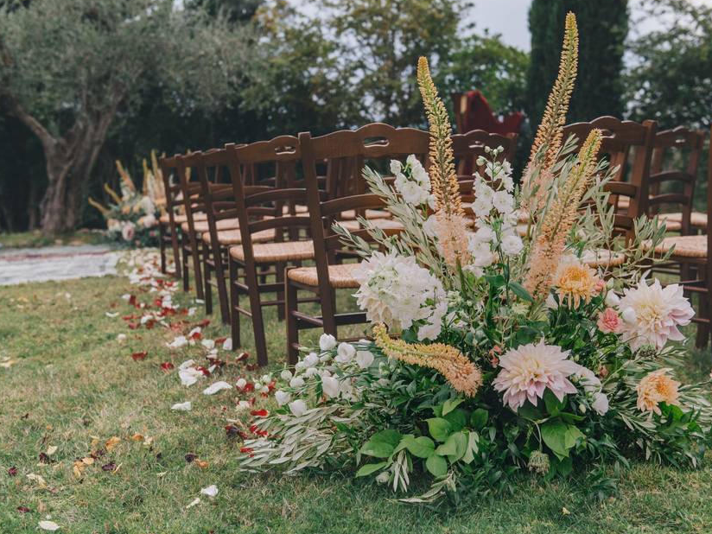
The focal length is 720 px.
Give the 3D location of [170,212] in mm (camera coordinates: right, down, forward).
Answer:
(-1553, -453, 6116)

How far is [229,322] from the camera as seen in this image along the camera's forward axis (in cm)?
452

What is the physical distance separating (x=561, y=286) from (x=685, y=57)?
852cm

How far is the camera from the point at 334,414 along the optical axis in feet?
8.04

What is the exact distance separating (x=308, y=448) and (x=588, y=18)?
28.3 ft

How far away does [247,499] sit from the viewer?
212cm

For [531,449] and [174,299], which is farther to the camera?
[174,299]

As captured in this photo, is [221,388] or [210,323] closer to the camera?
[221,388]

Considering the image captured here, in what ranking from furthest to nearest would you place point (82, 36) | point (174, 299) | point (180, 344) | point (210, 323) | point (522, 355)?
point (82, 36) > point (174, 299) > point (210, 323) > point (180, 344) > point (522, 355)

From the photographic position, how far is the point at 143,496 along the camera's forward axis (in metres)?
2.19

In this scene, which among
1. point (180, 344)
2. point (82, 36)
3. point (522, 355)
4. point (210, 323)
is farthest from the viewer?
point (82, 36)

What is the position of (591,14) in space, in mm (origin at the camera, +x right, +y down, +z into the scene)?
(3070, -3295, 9323)

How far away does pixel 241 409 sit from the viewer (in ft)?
9.25

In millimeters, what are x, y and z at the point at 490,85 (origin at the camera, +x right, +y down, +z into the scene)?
(2158, -2920, 11534)

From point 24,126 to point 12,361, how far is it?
405 inches

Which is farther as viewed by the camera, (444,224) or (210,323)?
(210,323)

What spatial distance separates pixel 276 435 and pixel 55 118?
11.8 metres

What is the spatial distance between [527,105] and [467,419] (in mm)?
8422

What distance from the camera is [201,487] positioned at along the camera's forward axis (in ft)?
7.30

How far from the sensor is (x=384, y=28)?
1188cm

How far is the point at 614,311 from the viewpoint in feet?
6.76

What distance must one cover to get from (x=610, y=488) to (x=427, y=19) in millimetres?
10887

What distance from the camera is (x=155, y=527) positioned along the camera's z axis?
6.56ft
